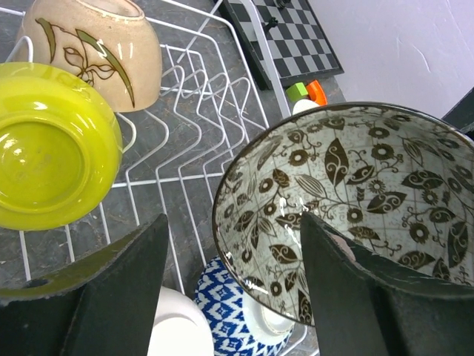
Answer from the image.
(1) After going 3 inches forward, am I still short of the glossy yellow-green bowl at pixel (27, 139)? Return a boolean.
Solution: false
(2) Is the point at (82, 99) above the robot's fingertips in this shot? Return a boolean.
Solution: true
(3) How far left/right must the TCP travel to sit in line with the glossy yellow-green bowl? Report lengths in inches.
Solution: 5 inches to the left
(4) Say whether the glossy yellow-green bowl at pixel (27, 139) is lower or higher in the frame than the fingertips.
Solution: higher
